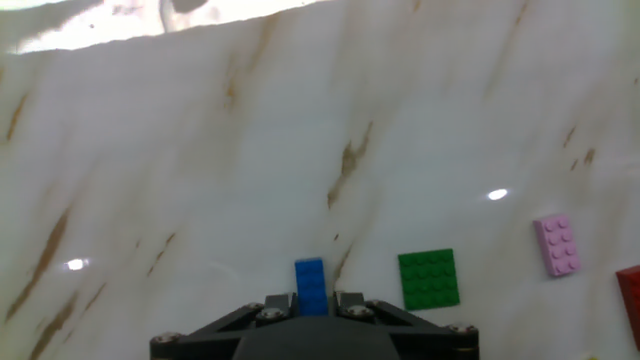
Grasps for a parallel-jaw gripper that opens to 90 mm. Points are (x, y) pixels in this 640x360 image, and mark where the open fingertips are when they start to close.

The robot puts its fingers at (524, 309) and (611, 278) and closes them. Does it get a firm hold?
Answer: No

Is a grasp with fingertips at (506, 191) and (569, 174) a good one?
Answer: No

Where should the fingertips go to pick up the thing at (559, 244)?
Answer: [[522, 251], [585, 234]]

